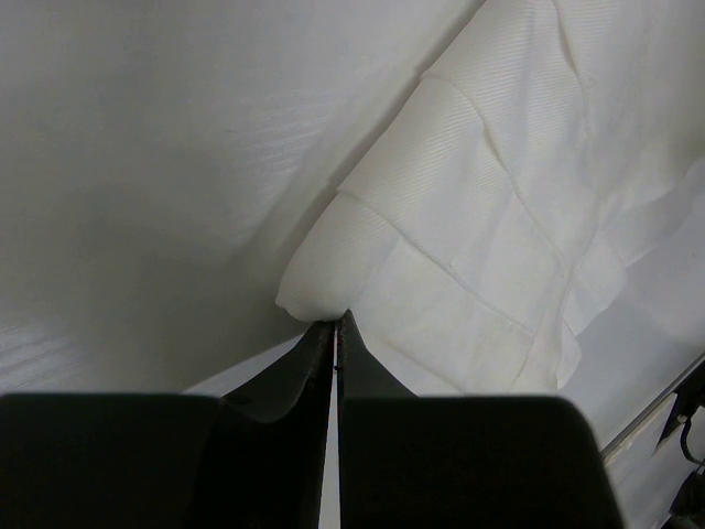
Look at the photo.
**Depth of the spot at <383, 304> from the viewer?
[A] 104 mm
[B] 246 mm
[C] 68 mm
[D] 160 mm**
[D]

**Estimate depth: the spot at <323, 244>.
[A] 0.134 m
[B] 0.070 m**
[A]

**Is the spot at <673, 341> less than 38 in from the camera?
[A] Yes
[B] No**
[A]

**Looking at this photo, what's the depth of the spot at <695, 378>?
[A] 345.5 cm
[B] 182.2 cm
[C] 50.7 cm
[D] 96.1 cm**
[C]

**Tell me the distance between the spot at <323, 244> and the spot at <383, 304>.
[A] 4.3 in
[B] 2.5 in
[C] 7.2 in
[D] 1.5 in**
[D]

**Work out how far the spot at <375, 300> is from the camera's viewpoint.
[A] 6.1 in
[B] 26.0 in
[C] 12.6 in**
[A]

